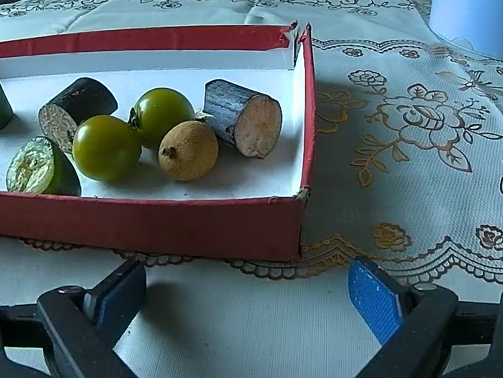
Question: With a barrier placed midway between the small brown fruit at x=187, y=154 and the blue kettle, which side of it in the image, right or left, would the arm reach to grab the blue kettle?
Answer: right

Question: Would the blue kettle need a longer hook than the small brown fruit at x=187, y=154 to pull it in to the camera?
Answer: yes

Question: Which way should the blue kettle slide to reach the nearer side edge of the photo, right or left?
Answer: right

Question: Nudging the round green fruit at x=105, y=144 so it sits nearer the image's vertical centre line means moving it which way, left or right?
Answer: right

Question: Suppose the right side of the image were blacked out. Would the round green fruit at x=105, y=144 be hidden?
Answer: no

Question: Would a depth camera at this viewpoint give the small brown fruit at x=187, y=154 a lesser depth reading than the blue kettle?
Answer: yes

